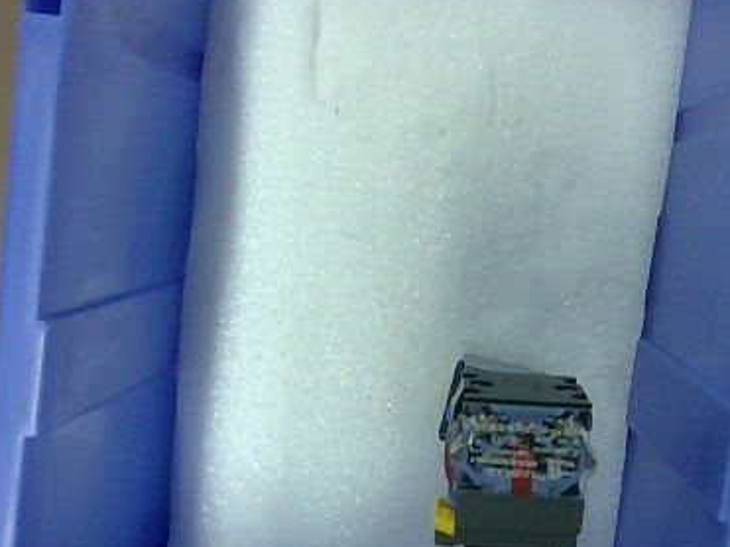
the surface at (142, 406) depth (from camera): 31.4 cm
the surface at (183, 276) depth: 33.8 cm
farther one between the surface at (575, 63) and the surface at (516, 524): The surface at (575, 63)
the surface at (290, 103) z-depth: 33.1 cm
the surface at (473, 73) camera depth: 32.5 cm
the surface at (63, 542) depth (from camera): 26.8 cm
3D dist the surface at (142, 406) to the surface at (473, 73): 16.3 cm
